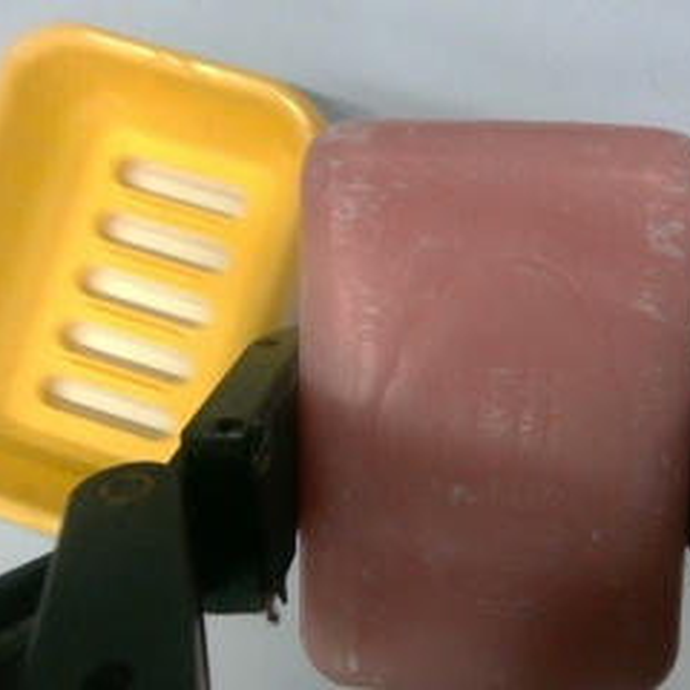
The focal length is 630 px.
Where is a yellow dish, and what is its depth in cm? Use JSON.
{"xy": [107, 280], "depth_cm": 18.6}
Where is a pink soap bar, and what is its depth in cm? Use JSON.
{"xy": [507, 237], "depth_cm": 6.6}
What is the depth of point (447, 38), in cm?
19.9
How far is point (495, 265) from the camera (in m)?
0.066
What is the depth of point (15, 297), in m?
0.179
